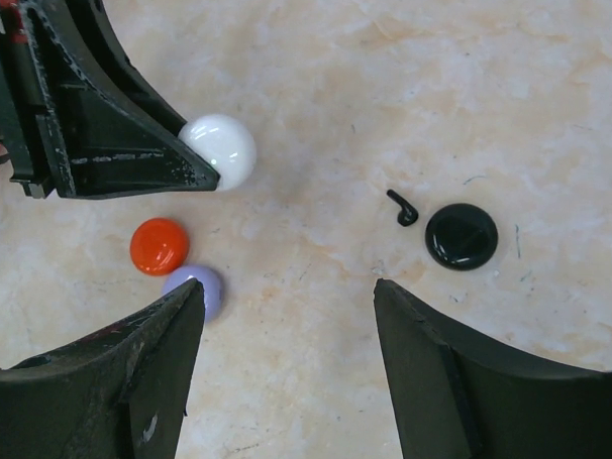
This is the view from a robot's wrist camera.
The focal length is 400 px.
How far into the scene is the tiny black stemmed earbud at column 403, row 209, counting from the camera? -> Roughly 0.296 m from the viewpoint.
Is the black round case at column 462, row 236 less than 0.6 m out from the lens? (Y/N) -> Y
